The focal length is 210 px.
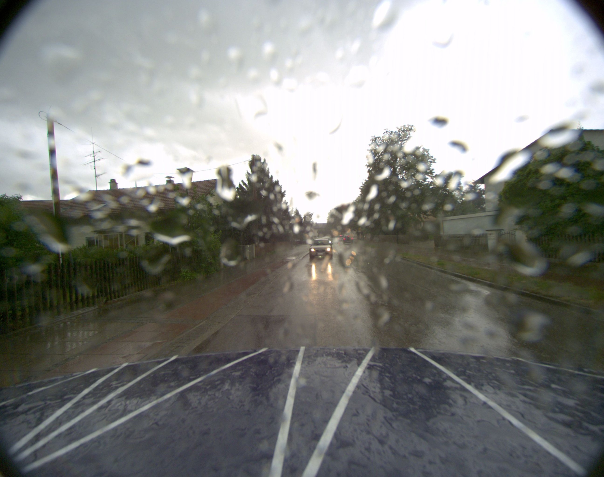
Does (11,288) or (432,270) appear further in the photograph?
(432,270)

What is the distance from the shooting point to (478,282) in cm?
671

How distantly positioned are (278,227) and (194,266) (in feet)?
52.1

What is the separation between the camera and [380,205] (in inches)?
1144

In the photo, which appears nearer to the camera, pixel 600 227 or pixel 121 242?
pixel 600 227

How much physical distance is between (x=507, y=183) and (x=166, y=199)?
22166 millimetres

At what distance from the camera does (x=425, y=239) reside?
25.2 metres

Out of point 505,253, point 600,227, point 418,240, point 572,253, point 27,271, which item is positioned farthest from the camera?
point 418,240

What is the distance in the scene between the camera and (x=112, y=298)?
507 cm

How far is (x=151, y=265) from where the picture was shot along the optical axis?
6.36 metres

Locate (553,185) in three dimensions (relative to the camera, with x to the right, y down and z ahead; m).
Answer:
(9.59, -2.14, 8.12)

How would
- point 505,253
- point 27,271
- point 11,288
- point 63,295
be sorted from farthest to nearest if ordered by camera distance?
point 505,253 → point 63,295 → point 27,271 → point 11,288

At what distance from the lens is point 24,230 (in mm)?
3636

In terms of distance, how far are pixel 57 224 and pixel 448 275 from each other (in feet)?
45.3

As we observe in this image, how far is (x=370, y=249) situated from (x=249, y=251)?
1376 centimetres

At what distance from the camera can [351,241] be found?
35.5 meters

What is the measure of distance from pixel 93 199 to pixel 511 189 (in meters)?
30.4

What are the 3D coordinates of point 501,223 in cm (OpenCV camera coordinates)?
(1759, -158, 1883)

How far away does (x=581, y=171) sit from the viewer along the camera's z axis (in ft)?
25.3

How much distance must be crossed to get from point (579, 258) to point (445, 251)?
7594mm

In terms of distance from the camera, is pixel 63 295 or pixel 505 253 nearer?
pixel 63 295

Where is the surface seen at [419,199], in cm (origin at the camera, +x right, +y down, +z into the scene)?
(1443, -517, 2639)

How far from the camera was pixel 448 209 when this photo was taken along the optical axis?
25.4m
